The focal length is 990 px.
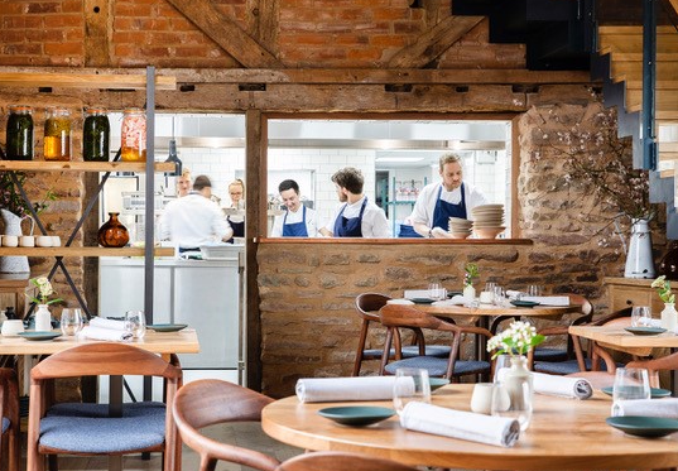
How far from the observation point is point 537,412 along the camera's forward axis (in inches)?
101

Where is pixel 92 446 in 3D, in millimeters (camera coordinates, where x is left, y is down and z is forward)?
(872, 747, 3502)

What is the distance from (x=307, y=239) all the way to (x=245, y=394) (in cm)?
467

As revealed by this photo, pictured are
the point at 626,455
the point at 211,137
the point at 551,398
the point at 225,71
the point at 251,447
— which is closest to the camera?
the point at 626,455

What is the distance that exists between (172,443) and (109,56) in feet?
14.4

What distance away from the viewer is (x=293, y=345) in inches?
293

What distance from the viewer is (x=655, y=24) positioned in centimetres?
638

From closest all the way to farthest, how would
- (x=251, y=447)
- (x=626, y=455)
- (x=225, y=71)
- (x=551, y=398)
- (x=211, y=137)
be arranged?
1. (x=626, y=455)
2. (x=551, y=398)
3. (x=251, y=447)
4. (x=225, y=71)
5. (x=211, y=137)

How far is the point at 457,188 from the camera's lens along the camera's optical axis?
27.2 feet

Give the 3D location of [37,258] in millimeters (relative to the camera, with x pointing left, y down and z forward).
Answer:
(2175, 164, 7129)

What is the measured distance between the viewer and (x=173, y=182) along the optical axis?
36.5 feet

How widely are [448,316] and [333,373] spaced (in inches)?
37.8

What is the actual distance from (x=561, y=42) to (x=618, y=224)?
5.04ft

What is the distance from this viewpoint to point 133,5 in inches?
289

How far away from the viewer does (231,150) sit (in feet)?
38.1

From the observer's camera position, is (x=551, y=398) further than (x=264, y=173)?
No

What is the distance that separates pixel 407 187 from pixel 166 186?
8.93 feet

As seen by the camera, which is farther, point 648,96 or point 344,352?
point 344,352

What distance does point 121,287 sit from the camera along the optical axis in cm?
859

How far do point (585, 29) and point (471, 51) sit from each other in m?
0.95

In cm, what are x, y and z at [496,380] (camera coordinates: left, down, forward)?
(-40, 37, 254)

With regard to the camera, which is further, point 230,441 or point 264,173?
point 264,173

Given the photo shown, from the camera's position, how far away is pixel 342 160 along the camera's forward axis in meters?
10.9
